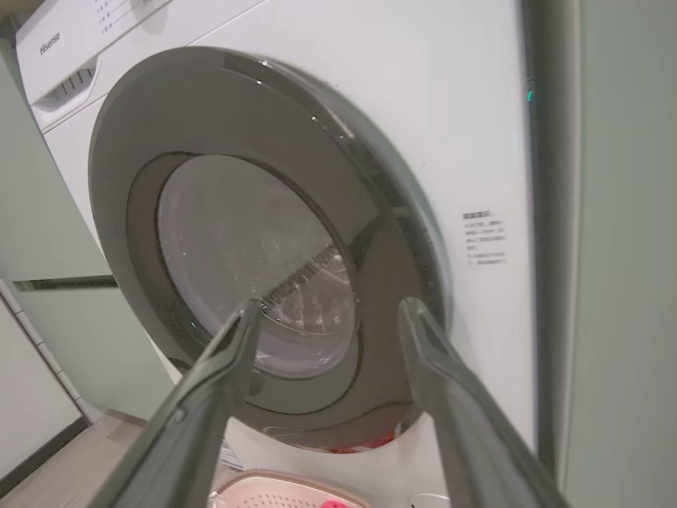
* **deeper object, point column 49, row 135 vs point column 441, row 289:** point column 49, row 135
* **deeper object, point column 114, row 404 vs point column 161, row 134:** point column 114, row 404
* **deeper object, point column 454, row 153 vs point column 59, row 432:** point column 59, row 432
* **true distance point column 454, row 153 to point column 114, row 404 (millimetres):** 1064
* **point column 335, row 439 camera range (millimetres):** 413
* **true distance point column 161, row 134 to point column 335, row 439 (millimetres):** 399
